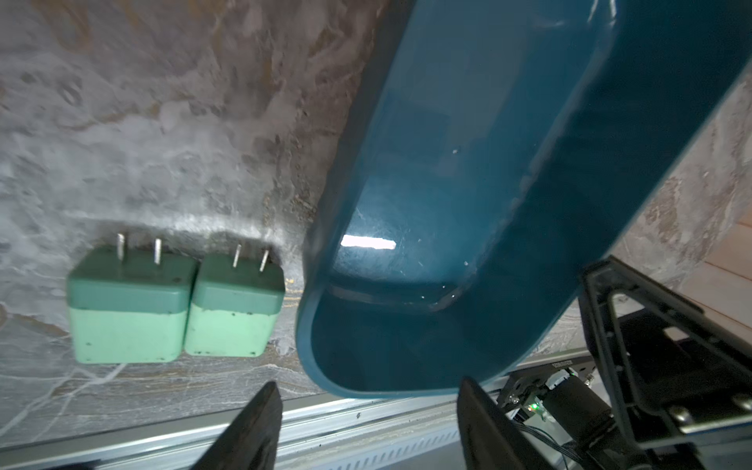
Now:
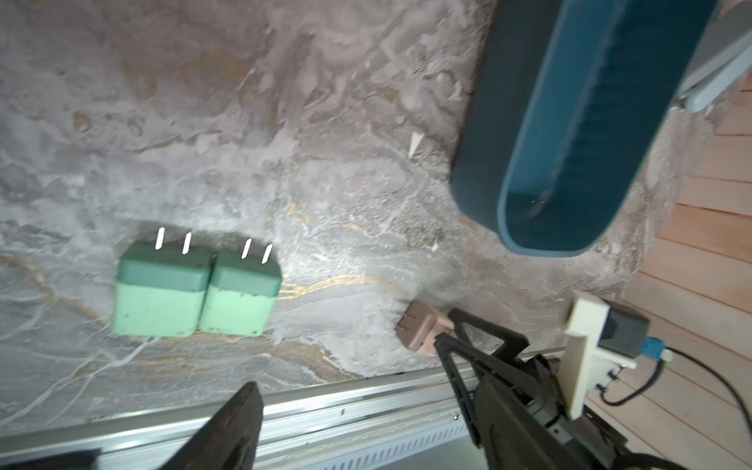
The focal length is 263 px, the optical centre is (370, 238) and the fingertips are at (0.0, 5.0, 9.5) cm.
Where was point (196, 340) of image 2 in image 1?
[186, 356]
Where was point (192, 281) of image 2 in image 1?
[168, 301]
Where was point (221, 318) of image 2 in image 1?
[210, 340]
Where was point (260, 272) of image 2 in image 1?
[255, 285]
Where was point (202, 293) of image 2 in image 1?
[183, 314]
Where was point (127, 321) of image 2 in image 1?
[90, 350]
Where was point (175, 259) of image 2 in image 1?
[144, 274]
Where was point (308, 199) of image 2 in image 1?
[317, 187]
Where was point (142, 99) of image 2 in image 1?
[72, 49]
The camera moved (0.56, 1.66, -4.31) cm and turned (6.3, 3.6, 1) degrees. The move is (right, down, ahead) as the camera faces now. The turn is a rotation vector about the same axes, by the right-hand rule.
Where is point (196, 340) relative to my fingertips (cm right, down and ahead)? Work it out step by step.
Same point in image 1: (186, 356)
Lens distortion: small
With the camera's turn undone = (186, 356) rotated by (-6.3, -3.6, -1) degrees = (150, 404)
Disparity in y = 404 - 340 = 64 px
Pixels from centre = 404 - 238 = 166 px
Depth = (focal length · move down - pixels from centre · move ahead) / disparity = (263 · 1.66 - 166 · (-4.31)) / 64 = (436.58 - (-715.46)) / 64 = 1152.04 / 64 = 18.0 cm
Right of the camera ≈ -11.9 cm
Down from the camera ≈ 6.5 cm
From the fingertips = (right, down, depth) - fingertips = (-11.9, 6.5, 18.0) - (0.0, 5.0, 9.5) = (-11.9, 1.5, 8.5) cm
Between the fingers? no
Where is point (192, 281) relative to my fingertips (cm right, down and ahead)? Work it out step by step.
Same point in image 1: (168, 301)
Lens distortion: small
With the camera's turn undone = (168, 301) rotated by (-6.3, -3.6, -1) degrees = (134, 341)
Disparity in y = 341 - 281 = 60 px
Pixels from centre = 341 - 238 = 103 px
Depth = (focal length · move down - pixels from centre · move ahead) / disparity = (263 · 1.66 - 103 · (-4.31)) / 60 = (436.58 - (-443.93)) / 60 = 880.51 / 60 = 14.7 cm
Right of the camera = (x - centre x) · depth / focal length = (192 - 370) · 14.7 / 263 = -9.9 cm
Down from the camera = (y - centre y) · depth / focal length = (281 - 238) · 14.7 / 263 = 2.4 cm
From the fingertips = (right, down, depth) - fingertips = (-9.9, 2.4, 14.7) - (0.0, 5.0, 9.5) = (-9.9, -2.6, 5.2) cm
Between the fingers? no
